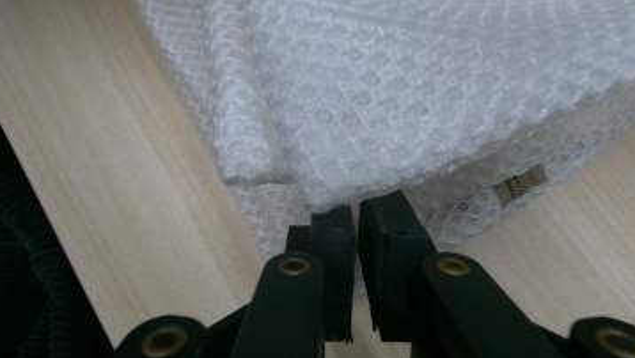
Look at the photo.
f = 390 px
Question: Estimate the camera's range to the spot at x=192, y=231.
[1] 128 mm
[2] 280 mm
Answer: 1

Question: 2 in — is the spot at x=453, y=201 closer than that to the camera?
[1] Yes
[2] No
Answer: 2

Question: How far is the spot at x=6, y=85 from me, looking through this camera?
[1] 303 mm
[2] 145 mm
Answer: 2

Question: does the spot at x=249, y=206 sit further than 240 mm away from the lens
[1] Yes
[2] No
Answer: 2

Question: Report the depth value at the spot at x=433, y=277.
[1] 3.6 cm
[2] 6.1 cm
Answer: 2

